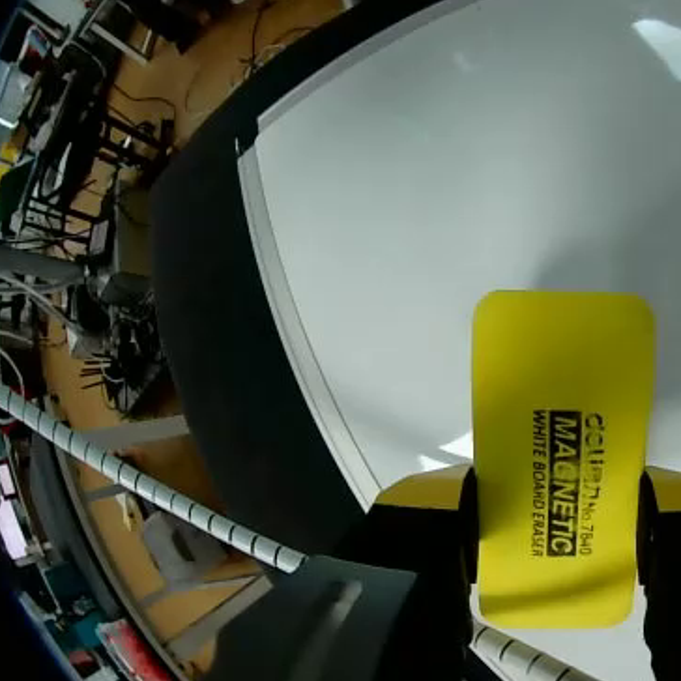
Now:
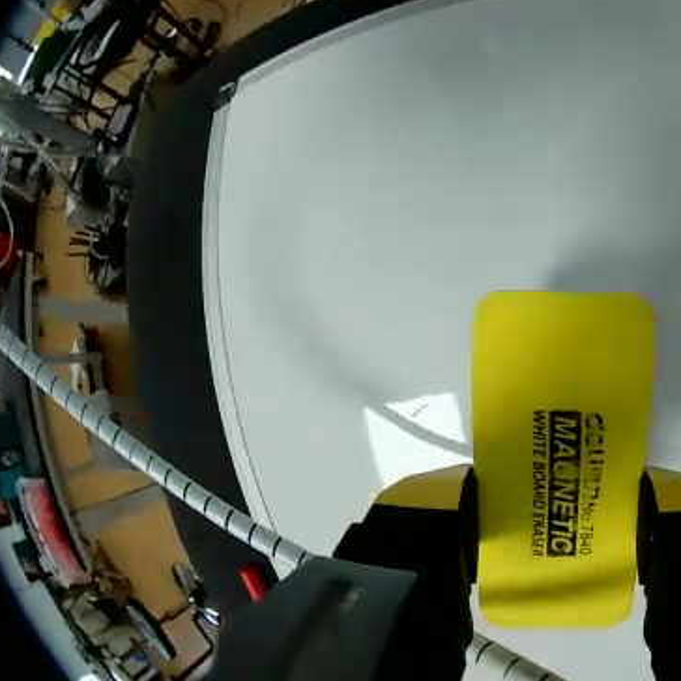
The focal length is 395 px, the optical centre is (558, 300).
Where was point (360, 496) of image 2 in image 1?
hidden
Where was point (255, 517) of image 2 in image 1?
hidden
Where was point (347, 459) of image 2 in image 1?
hidden
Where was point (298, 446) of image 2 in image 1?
hidden
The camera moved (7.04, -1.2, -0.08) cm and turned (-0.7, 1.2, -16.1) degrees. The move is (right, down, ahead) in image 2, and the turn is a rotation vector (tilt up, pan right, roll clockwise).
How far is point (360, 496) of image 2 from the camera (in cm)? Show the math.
In image 1: hidden, so can't triangulate
Depth by eye ≈ 16.7 cm
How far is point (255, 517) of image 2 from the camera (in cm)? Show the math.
In image 1: hidden, so can't triangulate
Depth by eye ≈ 16.2 cm
